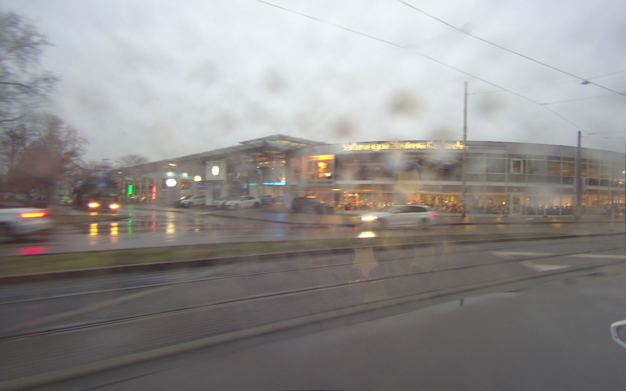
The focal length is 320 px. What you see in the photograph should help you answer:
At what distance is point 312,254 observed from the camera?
8438 mm

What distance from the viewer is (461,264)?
24.1 feet

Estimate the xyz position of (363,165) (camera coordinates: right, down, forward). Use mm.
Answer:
(4951, -3277, 33276)

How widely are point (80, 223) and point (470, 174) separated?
3785 cm

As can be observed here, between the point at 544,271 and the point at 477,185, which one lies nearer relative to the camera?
the point at 544,271

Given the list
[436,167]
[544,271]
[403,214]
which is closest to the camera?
[544,271]

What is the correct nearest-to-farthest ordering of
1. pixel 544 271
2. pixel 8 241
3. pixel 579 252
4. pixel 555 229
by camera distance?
pixel 544 271, pixel 579 252, pixel 8 241, pixel 555 229

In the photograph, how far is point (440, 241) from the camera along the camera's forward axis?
1073 centimetres

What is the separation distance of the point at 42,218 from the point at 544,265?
14732mm

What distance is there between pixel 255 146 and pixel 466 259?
1283 inches

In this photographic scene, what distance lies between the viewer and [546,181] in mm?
32635

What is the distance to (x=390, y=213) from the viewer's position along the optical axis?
1836 centimetres

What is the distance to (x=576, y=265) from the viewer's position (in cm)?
721

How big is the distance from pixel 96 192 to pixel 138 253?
2957cm

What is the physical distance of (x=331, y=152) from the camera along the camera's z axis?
3556cm

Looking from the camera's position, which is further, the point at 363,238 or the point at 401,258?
the point at 363,238

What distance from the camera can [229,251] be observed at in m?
7.60

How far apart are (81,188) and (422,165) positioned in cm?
3284

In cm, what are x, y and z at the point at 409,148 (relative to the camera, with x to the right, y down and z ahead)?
(940, -472, 3198)

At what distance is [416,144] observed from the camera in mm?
31848

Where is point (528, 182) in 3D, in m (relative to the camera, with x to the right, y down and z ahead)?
(21.54, -1.50, 32.41)

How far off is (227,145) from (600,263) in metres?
36.9

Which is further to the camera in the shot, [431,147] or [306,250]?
[431,147]
